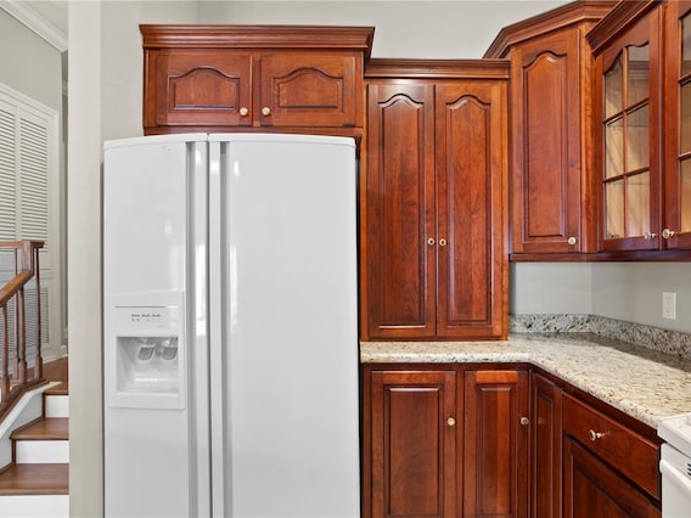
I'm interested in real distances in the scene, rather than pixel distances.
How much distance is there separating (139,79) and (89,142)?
415mm

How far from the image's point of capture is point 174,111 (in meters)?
2.18

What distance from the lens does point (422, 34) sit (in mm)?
2776

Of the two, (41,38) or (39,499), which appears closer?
(39,499)

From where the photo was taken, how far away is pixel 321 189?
1.82 m

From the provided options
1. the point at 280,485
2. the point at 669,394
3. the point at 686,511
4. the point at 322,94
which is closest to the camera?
the point at 686,511

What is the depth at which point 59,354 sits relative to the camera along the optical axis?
151 inches

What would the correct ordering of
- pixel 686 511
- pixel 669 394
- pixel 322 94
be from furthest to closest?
1. pixel 322 94
2. pixel 669 394
3. pixel 686 511

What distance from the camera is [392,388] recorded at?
2.08 m

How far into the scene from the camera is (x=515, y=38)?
223 centimetres

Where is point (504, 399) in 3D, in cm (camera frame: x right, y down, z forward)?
(69, 61, 206)

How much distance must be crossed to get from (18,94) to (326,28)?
7.30 ft

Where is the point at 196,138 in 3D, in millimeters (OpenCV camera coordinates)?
(-551, -449, 1793)

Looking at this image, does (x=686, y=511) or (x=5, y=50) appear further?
(x=5, y=50)

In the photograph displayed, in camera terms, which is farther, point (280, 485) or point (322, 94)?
point (322, 94)

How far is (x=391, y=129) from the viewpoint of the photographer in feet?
7.44

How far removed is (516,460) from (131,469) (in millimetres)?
1560

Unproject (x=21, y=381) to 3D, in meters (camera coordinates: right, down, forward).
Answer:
(-1.98, 0.75, 3.00)

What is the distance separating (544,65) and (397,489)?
2.03 m

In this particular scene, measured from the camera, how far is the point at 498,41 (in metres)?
2.34

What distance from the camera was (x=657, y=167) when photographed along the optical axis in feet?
5.31

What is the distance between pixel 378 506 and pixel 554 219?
1.50 metres

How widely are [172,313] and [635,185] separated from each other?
180cm
